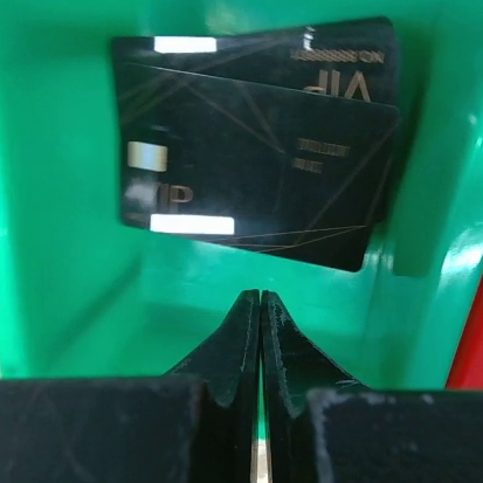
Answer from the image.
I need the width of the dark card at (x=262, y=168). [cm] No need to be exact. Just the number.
5

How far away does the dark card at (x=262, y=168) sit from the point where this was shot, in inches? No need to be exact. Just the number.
6

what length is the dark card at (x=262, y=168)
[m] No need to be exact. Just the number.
0.08

